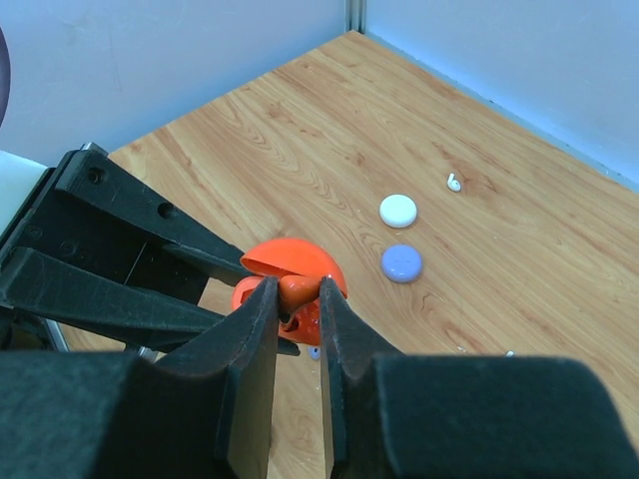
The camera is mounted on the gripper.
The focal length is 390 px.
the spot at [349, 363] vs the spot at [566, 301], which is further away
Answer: The spot at [566, 301].
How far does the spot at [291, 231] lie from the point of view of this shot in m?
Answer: 0.533 m.
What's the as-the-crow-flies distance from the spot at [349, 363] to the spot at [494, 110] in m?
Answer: 0.681 m.
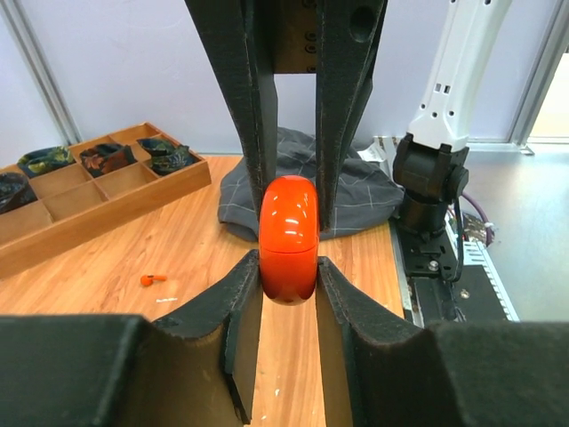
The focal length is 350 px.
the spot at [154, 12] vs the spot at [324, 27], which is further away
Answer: The spot at [154, 12].
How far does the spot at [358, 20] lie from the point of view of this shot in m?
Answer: 0.105 m.
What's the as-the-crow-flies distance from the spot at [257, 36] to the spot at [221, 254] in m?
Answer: 0.411 m.
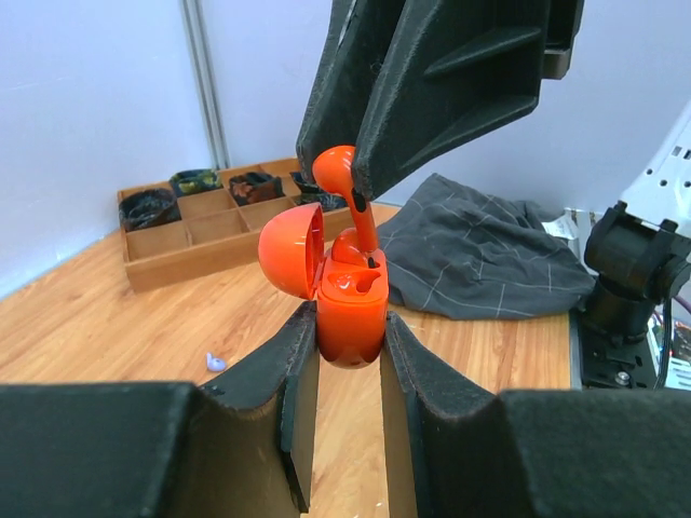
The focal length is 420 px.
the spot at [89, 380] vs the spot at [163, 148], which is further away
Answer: The spot at [163, 148].
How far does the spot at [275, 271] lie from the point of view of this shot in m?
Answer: 0.115 m.
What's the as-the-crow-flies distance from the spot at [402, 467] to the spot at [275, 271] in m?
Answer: 0.061 m.
